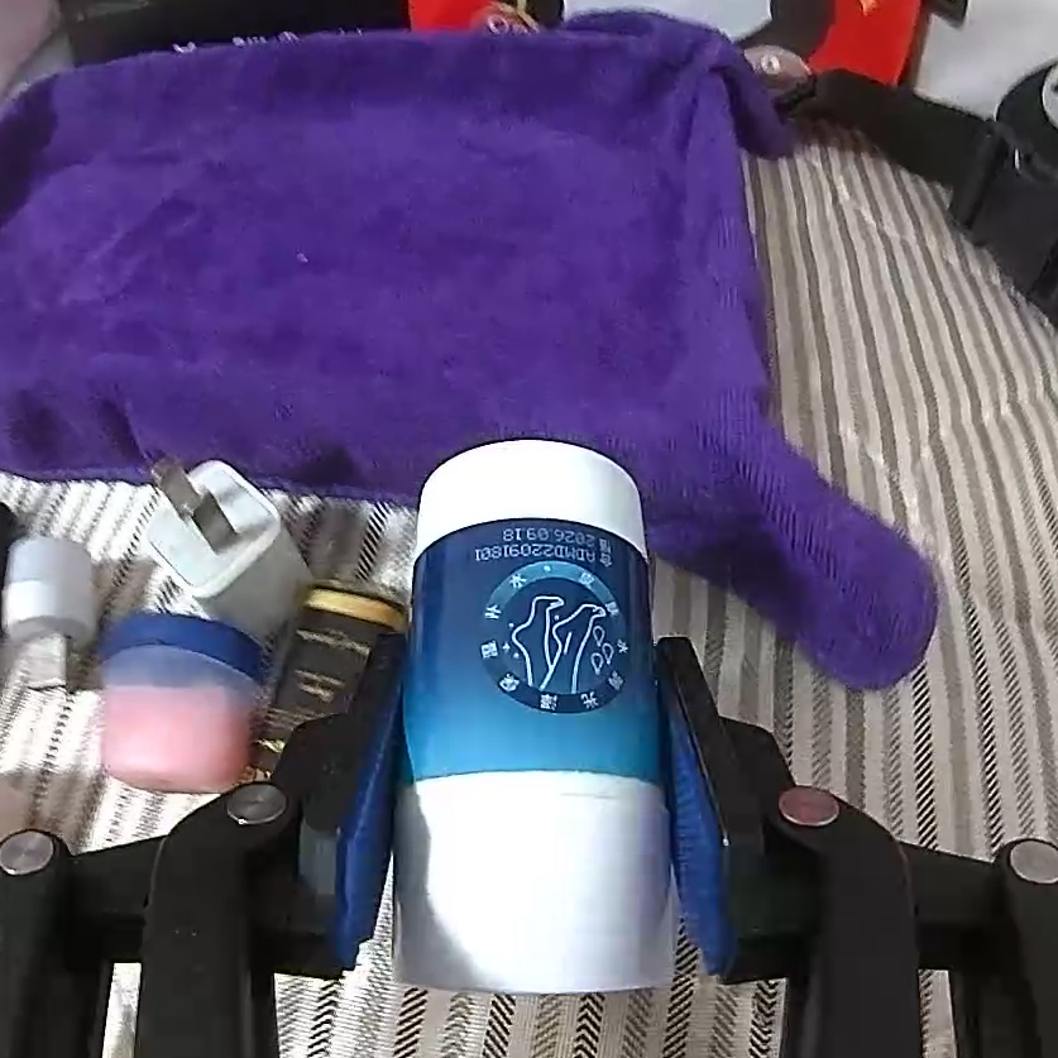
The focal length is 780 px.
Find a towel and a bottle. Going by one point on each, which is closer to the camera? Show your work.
Towel: at (329, 264), depth ≈ 23.8 cm
Bottle: at (532, 813), depth ≈ 8.3 cm
Depths: 8.3 < 23.8
Closer: bottle
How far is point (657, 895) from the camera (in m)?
0.085
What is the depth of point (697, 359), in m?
0.169
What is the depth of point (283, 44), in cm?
29.3
